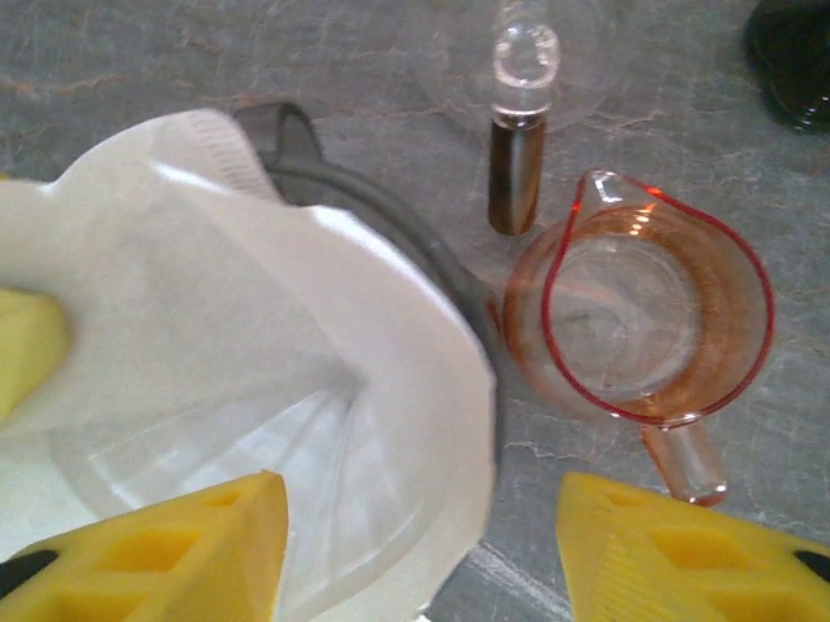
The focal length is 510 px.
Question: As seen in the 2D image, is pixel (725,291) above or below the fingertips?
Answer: Above

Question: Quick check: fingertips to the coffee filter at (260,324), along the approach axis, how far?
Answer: Approx. 3.3 cm

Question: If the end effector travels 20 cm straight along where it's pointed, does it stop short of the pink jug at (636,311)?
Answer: Nope

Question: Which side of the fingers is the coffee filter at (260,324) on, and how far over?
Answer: Left by 3.7 cm

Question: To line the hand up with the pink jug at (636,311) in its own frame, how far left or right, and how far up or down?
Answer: Right by 10.8 cm, then down by 4.0 cm

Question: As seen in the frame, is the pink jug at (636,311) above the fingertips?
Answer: Yep

